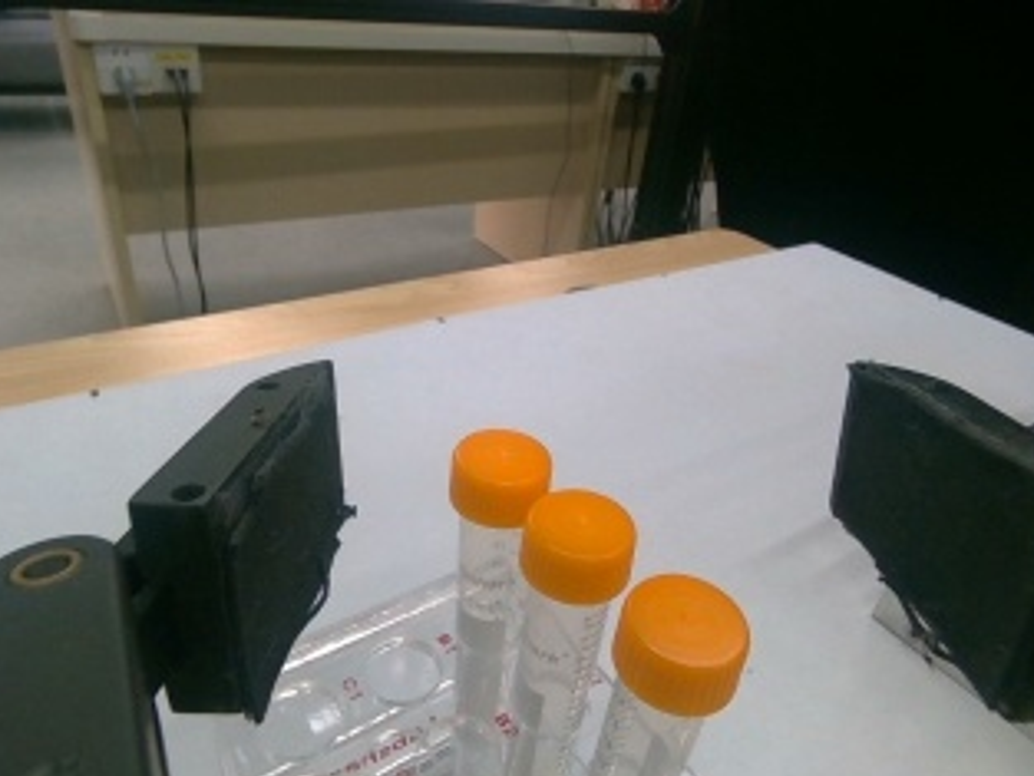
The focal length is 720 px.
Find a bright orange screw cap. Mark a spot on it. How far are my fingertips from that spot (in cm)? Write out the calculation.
Where the fingertips would meet: pixel (580, 437), depth ≈ 11.2 cm
Bright orange screw cap: pixel (682, 625), depth ≈ 11.2 cm
Ahead = object depth - fingertip depth = 11.2 - 11.2 = 0.0 cm
Right of the fingertips ≈ 1.6 cm
Down from the fingertips ≈ 3.0 cm
Straight-line distance = √(ahead² + right² + down²) = √(0.0² + 1.6² + 3.0²) = 3.4 cm
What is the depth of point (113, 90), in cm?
127.7
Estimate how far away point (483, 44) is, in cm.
153.8
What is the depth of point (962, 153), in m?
1.067
